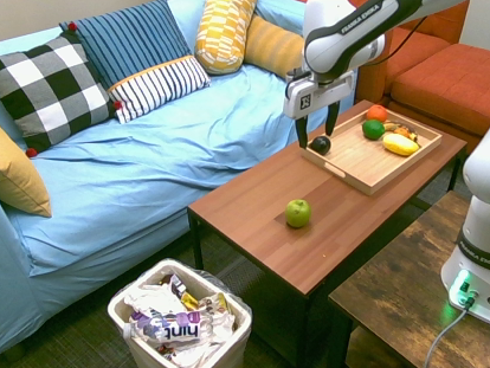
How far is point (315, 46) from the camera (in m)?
0.863
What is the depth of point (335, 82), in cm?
107.5
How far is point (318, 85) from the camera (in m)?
1.033
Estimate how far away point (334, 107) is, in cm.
111.9
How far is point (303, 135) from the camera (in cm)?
109.1
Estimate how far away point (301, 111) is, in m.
1.030
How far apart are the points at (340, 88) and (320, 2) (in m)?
0.226
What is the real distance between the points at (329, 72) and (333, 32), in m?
0.074
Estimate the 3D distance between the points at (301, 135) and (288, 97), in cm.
12.1
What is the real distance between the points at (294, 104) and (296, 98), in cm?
1.4
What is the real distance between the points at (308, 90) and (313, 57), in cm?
15.0
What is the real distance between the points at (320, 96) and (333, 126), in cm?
11.9
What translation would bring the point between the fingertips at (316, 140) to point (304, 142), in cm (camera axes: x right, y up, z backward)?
-3.1, -0.7, 4.1
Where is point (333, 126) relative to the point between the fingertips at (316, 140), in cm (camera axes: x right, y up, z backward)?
4.1, 3.5, -0.3
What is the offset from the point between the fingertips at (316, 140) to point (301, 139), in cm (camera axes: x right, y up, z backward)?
-3.9, 0.2, 3.8
